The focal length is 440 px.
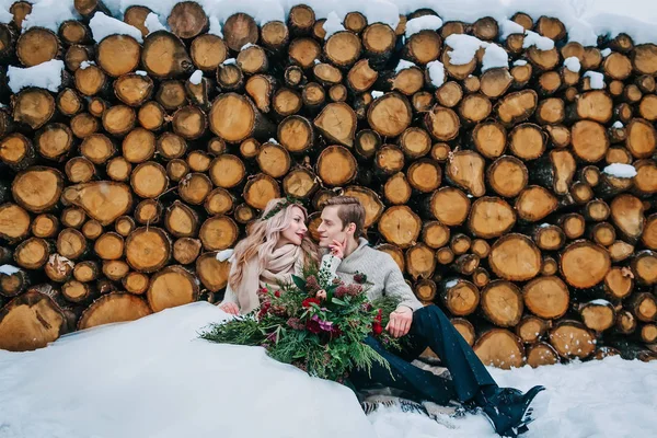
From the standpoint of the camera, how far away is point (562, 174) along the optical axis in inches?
118

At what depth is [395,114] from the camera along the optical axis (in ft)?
9.69

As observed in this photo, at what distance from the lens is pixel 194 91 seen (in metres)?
2.88

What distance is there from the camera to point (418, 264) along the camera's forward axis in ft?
9.83

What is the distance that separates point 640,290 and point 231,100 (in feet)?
10.5

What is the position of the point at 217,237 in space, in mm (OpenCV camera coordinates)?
(-754, 123, 2973)

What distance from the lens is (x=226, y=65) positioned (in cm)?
287

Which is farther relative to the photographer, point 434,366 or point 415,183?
point 415,183

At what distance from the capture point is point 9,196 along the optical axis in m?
2.89

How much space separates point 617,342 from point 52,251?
13.0ft

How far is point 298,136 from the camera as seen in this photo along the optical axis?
292 centimetres

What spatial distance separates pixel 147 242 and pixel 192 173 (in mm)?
546

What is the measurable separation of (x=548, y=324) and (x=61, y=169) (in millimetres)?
3536

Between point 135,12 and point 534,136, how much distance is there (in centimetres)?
284

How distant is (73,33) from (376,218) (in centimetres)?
234

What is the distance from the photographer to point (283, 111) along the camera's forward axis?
294cm

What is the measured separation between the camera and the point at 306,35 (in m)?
2.99

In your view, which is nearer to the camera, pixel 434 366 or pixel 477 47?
pixel 434 366

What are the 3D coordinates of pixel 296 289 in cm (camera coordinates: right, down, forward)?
(-16, 34, 213)

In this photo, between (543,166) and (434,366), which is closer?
(434,366)

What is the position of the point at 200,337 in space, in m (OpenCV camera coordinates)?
(-0.63, 0.59, 2.16)
